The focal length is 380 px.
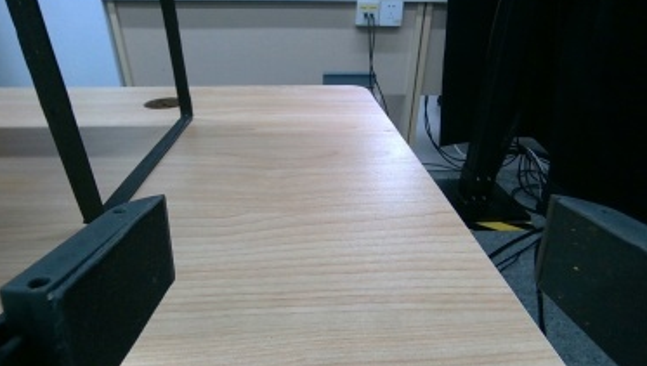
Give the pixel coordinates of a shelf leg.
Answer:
[49,96]

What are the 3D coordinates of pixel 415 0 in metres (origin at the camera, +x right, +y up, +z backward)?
(0.321, 0.637, -1.314)

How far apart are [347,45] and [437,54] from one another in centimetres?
34.5

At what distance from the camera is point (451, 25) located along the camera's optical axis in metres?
1.104

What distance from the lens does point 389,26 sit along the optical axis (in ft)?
4.500

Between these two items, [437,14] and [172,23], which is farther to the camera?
[437,14]

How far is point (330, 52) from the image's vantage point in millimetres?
1417

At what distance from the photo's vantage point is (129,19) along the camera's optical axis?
4.378ft

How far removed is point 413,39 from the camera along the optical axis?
1.397 metres

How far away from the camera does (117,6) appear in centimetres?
130.8

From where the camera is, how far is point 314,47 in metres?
1.405

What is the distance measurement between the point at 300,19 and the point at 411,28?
0.406 m

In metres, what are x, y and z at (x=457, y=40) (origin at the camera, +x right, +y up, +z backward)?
(0.397, 0.423, -1.121)

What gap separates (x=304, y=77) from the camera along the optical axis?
1.457 meters

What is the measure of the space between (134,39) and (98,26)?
12.4 centimetres

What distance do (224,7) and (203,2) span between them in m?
0.073
